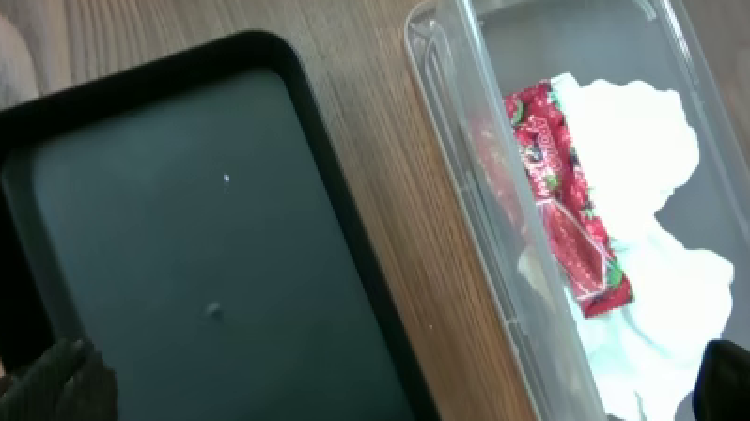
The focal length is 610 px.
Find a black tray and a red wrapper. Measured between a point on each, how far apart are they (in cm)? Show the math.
Black tray: pixel (160, 224), depth ≈ 34.8 cm
Red wrapper: pixel (581, 250), depth ≈ 34.4 cm
Gap in the image plane ≈ 24.0 cm
Depth gap = 34.8 - 34.4 = 0.4 cm
Distance = √(gap in the image plane² + depth gap²) = √(24.0² + 0.4²) = 24.0 cm
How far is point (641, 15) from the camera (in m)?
0.415
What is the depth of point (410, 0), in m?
0.390
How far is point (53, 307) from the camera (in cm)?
33.3
